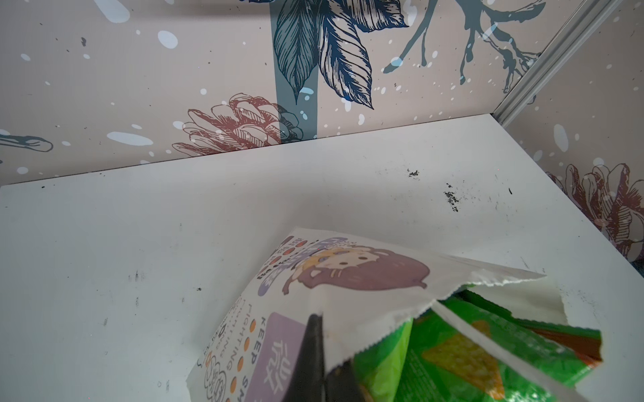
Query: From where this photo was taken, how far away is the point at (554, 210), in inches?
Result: 19.4 inches
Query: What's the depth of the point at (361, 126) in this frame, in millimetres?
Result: 572 millimetres
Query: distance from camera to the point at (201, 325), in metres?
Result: 0.323 metres
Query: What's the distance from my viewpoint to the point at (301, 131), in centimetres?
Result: 52.9 centimetres
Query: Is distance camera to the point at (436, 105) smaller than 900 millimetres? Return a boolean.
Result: true
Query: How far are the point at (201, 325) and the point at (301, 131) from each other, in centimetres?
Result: 39.8 centimetres
